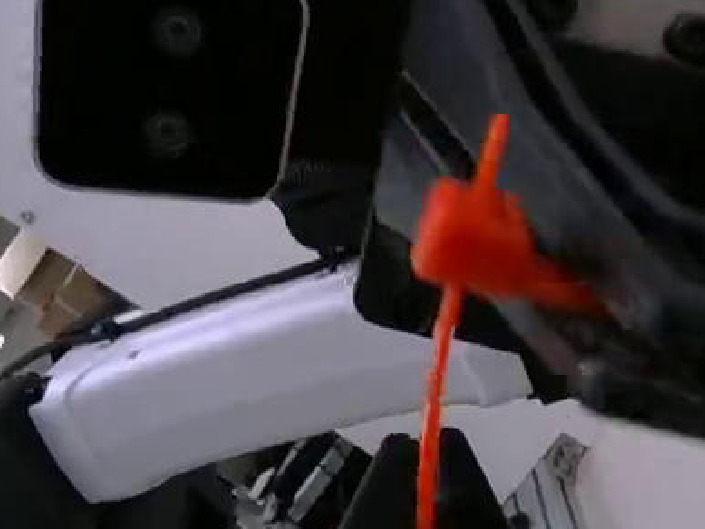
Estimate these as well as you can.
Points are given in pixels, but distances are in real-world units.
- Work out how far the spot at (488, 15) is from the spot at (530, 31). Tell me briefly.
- Around 0.6 centimetres.
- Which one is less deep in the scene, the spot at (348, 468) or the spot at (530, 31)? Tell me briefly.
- The spot at (530, 31) is nearer the lens.
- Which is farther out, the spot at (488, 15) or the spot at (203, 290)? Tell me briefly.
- The spot at (203, 290).
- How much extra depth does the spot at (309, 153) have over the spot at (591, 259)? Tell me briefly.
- Looks like 9.6 centimetres.
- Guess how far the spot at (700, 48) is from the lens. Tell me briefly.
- Estimated at 9.7 centimetres.
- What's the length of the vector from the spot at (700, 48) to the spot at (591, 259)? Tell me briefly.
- Around 6.1 centimetres, point to point.
